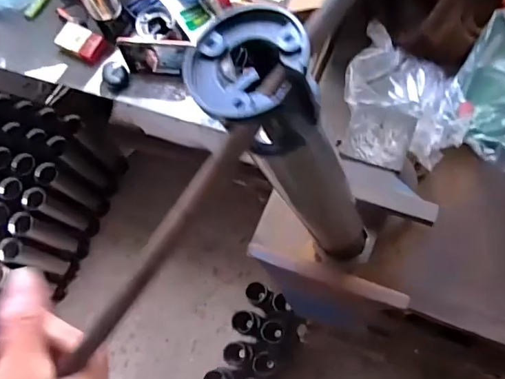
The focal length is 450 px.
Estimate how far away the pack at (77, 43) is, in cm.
95.6
